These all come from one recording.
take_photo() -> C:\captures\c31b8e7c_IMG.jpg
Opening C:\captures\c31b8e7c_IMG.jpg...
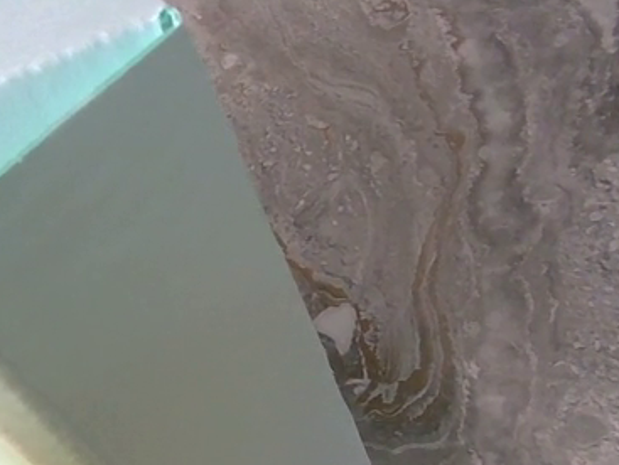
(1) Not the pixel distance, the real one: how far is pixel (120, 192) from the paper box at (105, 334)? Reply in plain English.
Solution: ~1.7 cm
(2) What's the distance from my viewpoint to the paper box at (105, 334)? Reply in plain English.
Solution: Close to 7.6 cm.
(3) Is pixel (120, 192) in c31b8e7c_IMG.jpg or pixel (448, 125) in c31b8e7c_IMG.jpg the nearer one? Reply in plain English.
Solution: That's pixel (120, 192) in c31b8e7c_IMG.jpg.
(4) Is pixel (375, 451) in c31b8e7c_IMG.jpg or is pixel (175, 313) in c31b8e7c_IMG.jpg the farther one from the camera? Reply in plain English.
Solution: Pixel (375, 451) in c31b8e7c_IMG.jpg is further away.
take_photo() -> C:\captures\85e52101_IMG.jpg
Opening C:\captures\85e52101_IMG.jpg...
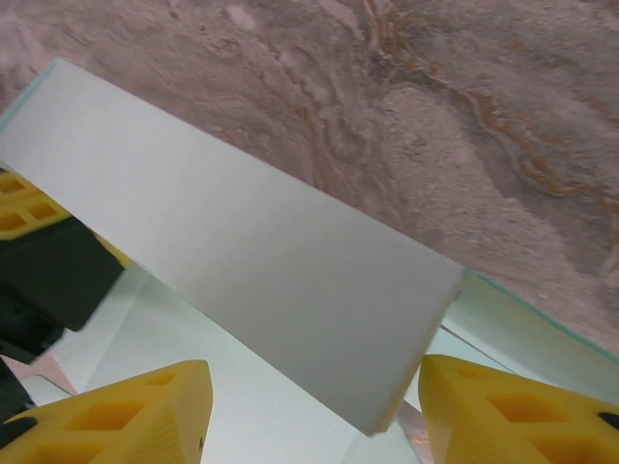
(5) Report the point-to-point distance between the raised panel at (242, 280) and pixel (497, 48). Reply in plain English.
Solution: Estimated: 23.7 cm.
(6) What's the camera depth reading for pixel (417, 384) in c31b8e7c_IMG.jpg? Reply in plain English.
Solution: 24.4 cm.
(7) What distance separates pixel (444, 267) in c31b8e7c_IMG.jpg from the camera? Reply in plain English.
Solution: About 26.1 cm from the camera.
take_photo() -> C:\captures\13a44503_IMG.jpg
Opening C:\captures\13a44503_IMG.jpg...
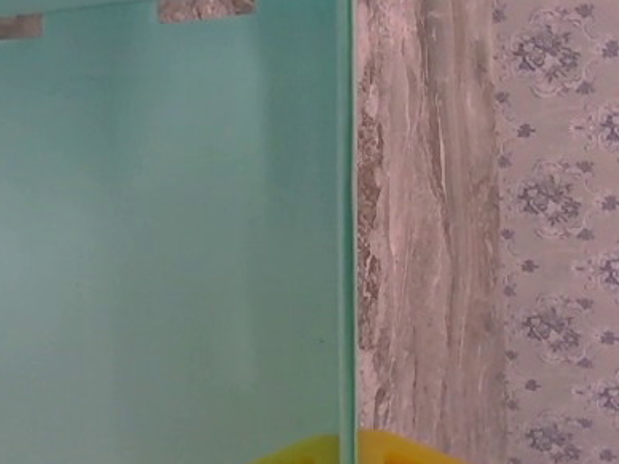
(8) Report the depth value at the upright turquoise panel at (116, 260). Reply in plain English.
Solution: That's 14.0 cm.
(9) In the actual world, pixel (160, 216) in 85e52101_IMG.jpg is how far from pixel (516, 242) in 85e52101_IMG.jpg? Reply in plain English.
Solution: approx 20.4 cm
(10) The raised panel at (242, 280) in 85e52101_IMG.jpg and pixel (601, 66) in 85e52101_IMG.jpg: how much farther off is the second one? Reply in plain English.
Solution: Approximately 13.2 cm.
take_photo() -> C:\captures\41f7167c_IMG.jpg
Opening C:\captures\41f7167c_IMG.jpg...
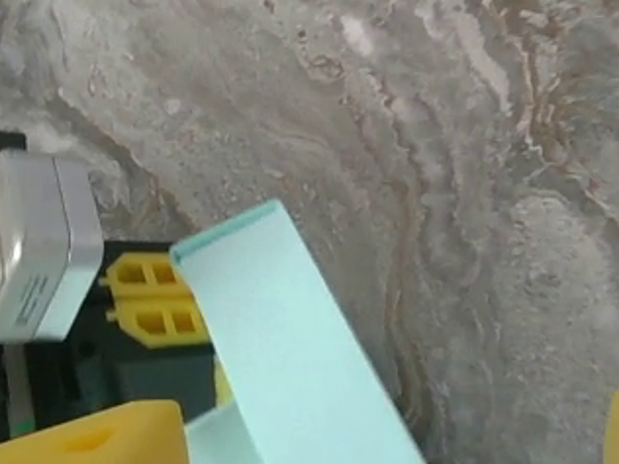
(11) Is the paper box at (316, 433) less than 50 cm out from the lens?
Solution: yep
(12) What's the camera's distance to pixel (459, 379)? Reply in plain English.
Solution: I'd say 33.5 cm.
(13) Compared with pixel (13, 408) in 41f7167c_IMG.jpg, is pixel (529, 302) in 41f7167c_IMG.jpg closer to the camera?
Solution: nope
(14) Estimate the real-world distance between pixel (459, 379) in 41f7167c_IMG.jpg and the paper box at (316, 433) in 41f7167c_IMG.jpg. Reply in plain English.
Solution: 13.2 cm or so.
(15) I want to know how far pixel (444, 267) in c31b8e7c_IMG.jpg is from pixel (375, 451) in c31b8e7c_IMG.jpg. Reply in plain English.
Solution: approx 7.5 cm
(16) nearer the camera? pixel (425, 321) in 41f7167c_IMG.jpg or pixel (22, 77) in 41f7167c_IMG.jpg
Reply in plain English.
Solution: That's pixel (425, 321) in 41f7167c_IMG.jpg.
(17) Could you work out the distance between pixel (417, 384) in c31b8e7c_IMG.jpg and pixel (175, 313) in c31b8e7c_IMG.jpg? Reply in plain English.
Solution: They're about 17.5 cm apart.
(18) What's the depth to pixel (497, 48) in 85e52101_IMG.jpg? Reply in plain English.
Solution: About 23.5 cm.
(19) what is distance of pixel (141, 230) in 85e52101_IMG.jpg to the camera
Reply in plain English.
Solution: It's 9.7 cm away.
